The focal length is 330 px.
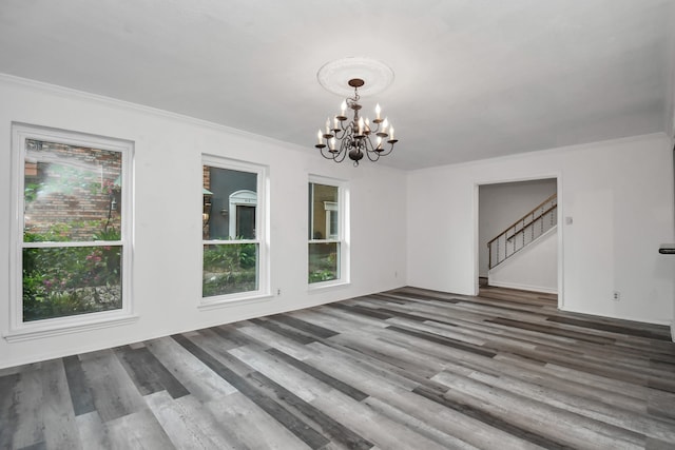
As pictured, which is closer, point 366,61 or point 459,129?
point 366,61

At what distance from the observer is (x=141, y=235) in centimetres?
360

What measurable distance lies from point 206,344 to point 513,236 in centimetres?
764

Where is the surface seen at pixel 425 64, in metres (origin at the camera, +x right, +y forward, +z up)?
(0.70, 2.62, 1.27)

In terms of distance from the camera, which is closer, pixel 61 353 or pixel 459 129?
pixel 61 353

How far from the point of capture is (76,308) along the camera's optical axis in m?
3.33

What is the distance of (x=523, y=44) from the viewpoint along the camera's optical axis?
2342mm

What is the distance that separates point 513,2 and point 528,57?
2.42 feet

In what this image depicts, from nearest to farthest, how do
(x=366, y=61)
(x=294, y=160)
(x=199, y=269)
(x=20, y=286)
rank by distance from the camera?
(x=366, y=61)
(x=20, y=286)
(x=199, y=269)
(x=294, y=160)

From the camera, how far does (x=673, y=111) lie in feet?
10.8

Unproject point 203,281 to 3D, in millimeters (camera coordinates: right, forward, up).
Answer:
(-1705, 4184, -722)

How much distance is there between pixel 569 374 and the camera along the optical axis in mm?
2855

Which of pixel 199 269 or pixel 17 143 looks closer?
pixel 17 143

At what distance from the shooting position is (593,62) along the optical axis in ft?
8.42

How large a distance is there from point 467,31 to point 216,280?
384 centimetres

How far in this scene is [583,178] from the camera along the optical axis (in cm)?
505

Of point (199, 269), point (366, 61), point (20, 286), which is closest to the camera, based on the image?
point (366, 61)

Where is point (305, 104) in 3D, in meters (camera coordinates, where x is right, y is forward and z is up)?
(-0.34, 3.49, 1.27)

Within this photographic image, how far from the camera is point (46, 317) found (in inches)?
125

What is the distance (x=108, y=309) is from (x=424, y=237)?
18.1ft

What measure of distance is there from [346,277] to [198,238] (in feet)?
9.16

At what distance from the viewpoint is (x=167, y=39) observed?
7.57ft

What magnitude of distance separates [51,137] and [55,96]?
391 millimetres
